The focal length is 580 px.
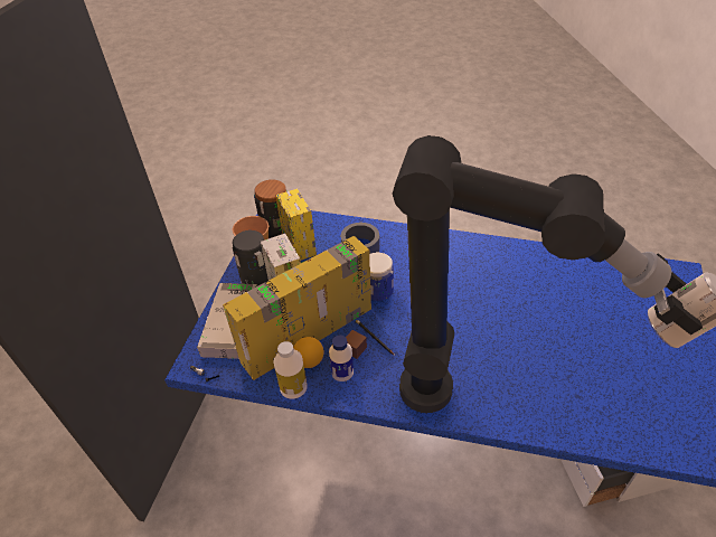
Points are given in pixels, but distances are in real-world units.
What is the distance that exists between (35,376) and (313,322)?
0.674 metres

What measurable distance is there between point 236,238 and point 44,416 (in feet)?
4.763

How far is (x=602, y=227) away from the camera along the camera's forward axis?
0.767 meters

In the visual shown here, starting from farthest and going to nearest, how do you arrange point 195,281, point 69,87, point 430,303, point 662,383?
point 195,281
point 69,87
point 662,383
point 430,303

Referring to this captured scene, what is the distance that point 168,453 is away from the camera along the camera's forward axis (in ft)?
6.900

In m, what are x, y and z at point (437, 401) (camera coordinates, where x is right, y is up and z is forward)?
(0.161, -0.266, 1.166)

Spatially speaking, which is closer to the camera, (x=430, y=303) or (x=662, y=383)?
(x=430, y=303)

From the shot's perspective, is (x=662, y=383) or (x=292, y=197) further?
(x=292, y=197)

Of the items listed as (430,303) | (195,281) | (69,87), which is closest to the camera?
(430,303)

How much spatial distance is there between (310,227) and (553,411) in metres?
0.704

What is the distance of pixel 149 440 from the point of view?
1958 mm

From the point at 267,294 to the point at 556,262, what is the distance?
75.5cm

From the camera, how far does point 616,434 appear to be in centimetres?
113.5

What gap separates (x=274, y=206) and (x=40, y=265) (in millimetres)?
542

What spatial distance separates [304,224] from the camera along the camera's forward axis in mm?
1434

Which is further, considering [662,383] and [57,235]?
[57,235]

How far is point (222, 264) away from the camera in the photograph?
284.7 centimetres

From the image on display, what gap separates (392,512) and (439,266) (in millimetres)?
1348

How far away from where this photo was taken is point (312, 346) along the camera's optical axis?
1.239 meters

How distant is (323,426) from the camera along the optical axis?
7.282 ft

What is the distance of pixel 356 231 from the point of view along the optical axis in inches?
60.53

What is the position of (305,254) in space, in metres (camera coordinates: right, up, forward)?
(-0.132, 0.036, 1.503)

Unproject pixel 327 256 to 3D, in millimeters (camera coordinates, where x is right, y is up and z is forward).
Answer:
(-64, 25, 1234)
